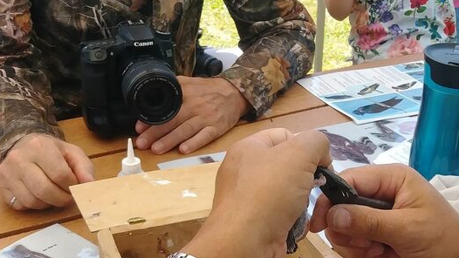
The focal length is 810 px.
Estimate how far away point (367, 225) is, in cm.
87.4
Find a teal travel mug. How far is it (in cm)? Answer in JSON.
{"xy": [450, 109], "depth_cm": 109.3}
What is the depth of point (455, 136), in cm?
111.3
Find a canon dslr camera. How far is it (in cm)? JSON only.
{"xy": [129, 80], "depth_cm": 115.5}
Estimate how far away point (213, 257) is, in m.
0.733
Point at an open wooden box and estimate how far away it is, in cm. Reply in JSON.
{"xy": [171, 225], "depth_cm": 94.2}
